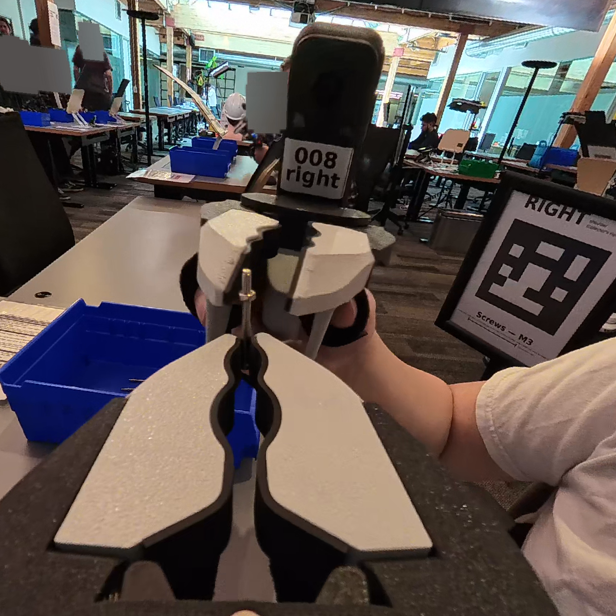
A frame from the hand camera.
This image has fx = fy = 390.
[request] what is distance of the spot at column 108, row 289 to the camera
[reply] about 877 mm
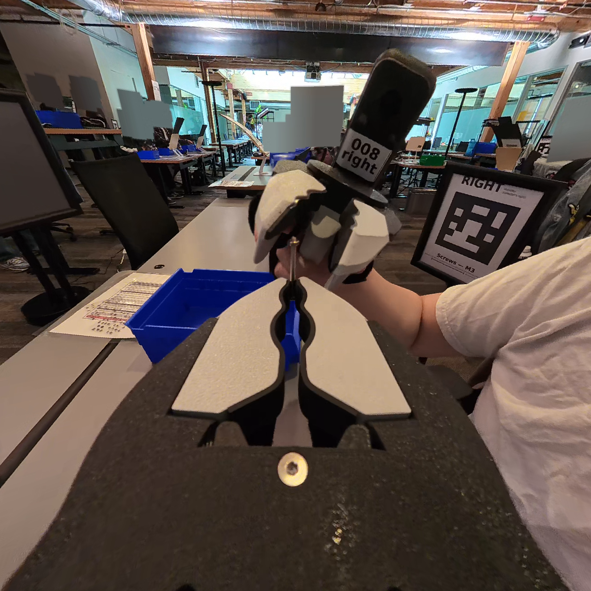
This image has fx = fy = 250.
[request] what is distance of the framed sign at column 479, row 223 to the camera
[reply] about 639 mm
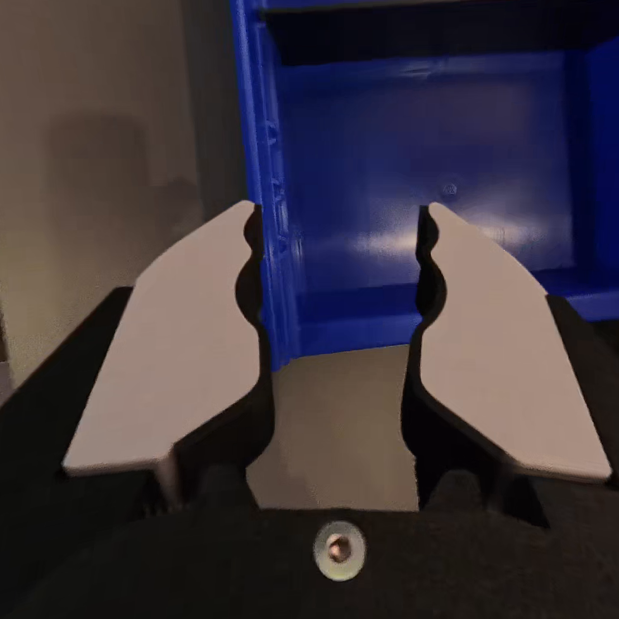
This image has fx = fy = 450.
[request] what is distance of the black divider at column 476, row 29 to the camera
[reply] about 196 mm
